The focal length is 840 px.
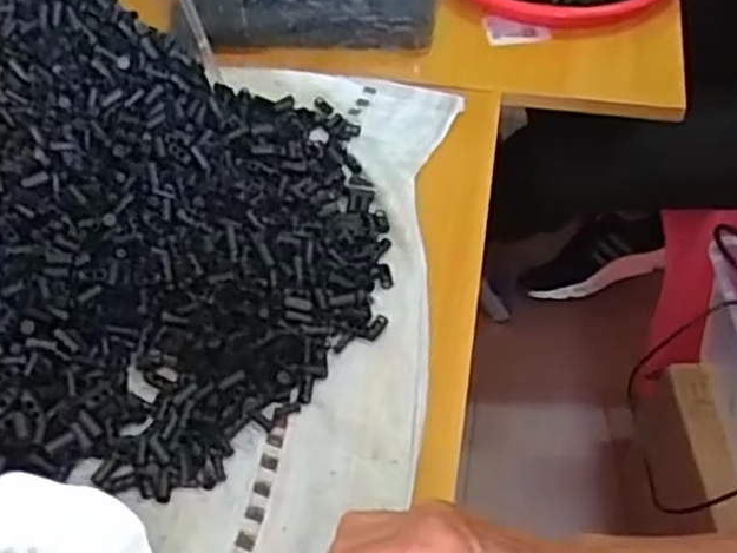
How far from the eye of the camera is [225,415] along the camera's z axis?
513 millimetres

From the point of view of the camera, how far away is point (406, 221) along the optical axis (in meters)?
0.632

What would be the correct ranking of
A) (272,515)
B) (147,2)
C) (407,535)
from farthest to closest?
(147,2)
(272,515)
(407,535)

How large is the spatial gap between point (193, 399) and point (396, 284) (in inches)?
6.45

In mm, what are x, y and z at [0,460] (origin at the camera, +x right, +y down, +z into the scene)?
(-220, 110, 496)

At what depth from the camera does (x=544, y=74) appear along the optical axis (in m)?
0.816

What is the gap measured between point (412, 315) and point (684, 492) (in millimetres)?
591

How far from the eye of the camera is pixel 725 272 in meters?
0.777

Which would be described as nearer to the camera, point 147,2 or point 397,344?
point 397,344

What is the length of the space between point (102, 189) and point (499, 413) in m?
0.635

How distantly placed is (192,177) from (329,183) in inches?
4.32

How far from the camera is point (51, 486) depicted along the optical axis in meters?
0.472

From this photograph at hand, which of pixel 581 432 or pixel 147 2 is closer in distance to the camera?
pixel 147 2

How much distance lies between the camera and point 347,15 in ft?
2.524

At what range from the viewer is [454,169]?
2.630ft

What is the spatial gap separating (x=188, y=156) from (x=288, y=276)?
125 mm

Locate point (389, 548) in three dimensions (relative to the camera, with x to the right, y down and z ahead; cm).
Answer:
(0.9, 12.1, 37.0)

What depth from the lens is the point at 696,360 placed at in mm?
878

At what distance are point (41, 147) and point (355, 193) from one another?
0.228 m

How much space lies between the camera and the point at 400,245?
61.6cm

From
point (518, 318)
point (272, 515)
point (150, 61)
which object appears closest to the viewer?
point (272, 515)

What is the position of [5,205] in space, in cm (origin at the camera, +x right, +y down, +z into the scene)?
(-24.0, -4.6, 55.4)

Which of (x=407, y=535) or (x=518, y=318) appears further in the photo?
(x=518, y=318)
